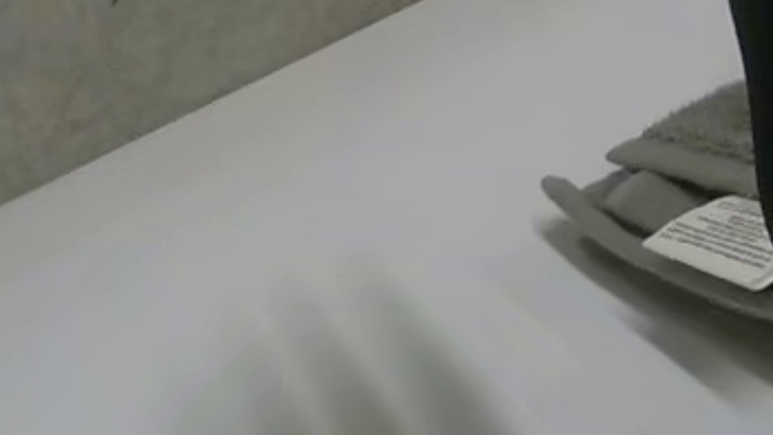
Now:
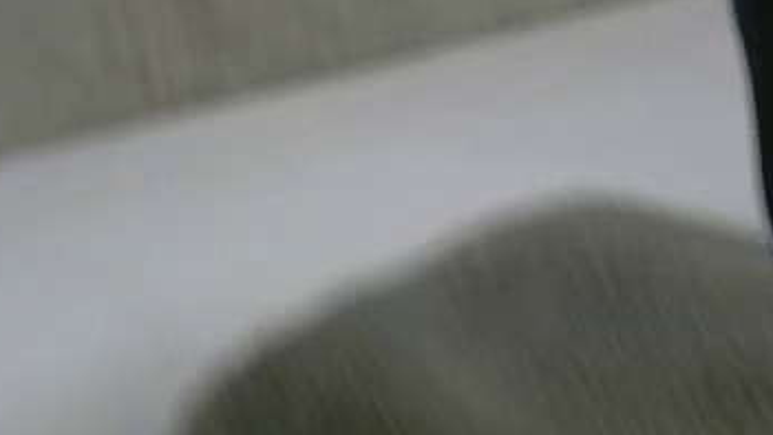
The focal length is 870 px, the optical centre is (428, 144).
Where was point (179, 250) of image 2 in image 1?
[488, 88]
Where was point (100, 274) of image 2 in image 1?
[429, 118]
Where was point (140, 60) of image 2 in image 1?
out of view
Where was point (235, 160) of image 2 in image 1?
[495, 19]
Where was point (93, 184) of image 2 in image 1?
[377, 64]
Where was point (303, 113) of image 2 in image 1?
out of view
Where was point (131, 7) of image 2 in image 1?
out of view
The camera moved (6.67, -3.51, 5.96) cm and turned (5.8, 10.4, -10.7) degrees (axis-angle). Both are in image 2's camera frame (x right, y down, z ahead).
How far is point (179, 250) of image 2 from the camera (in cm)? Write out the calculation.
Same point in image 1: (488, 88)
Lens distortion: small
Corrected for the turn = (488, 88) rotated by (-5.8, -10.4, 10.7) degrees = (332, 173)
Shift in x = 332 - 179 = 153 px
Pixels from centre = 332 - 428 = -96 px
Depth = (focal length * move right - pixels from centre * move ahead) / shift = (870 * 6.67 - (-96) * 5.96) / 153 = (5802.9 - (-572.16)) / 153 = 6375.06 / 153 = 41.7 cm
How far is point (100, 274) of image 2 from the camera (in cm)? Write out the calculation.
Same point in image 1: (429, 118)
Lens distortion: small
Corrected for the turn = (429, 118) rotated by (-5.8, -10.4, 10.7) degrees = (267, 192)
Shift in x = 267 - 100 = 167 px
Pixels from centre = 267 - 428 = -161 px
Depth = (focal length * move right - pixels from centre * move ahead) / shift = (870 * 6.67 - (-161) * 5.96) / 167 = (5802.9 - (-959.56)) / 167 = 6762.46 / 167 = 40.5 cm
